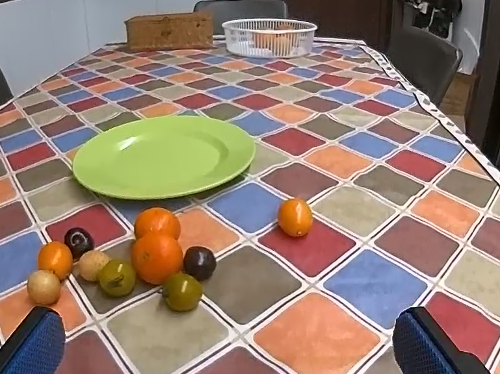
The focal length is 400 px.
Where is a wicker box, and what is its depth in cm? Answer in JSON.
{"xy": [178, 30], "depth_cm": 110.2}
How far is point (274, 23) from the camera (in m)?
1.147
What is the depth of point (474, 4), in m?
1.691
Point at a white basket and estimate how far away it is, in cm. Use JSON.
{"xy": [250, 36], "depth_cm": 96.6}
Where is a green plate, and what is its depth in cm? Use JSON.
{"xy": [178, 154], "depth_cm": 50.5}
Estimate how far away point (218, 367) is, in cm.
24.4
